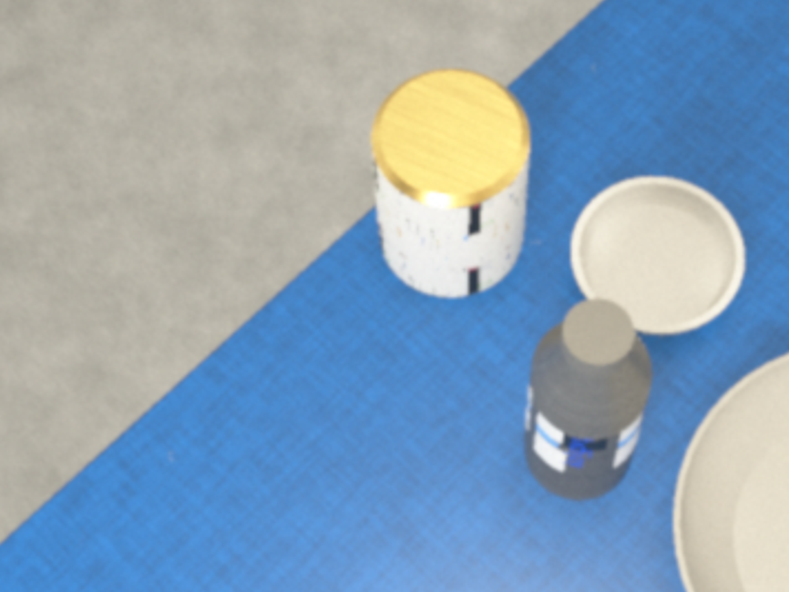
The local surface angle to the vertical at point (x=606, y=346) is 90°.
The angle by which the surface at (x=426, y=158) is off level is 0°.
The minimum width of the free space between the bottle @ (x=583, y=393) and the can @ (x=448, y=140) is 0.068 metres.
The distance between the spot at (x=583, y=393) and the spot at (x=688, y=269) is 0.173 metres.
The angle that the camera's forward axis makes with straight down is 24°.
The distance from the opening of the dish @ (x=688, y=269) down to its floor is 0.014 metres.
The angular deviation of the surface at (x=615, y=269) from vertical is 90°.
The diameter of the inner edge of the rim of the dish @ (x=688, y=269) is 0.079 metres.
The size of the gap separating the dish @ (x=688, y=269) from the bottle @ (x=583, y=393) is 0.035 metres.
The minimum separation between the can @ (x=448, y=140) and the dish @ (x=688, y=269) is 0.025 metres.
